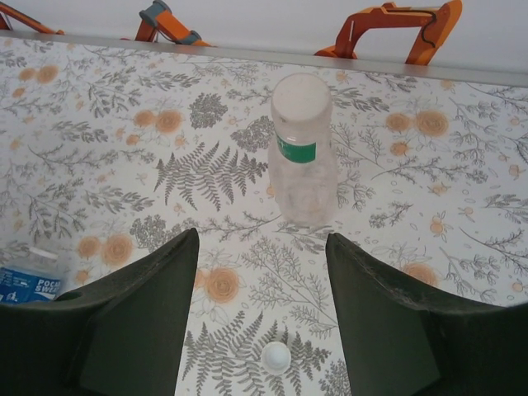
Query: If the camera image is displayed rotated a half-turn, which side, left or right, would the white bottle cap at (x=275, y=358) be on relative to the blue label at (x=19, y=286)?
Result: left
Query: Sliding the blue label at (x=19, y=286) straight sideways in the image until it meets the white bottle cap at (x=275, y=358), which direction would it travel: left or right?
Result: right
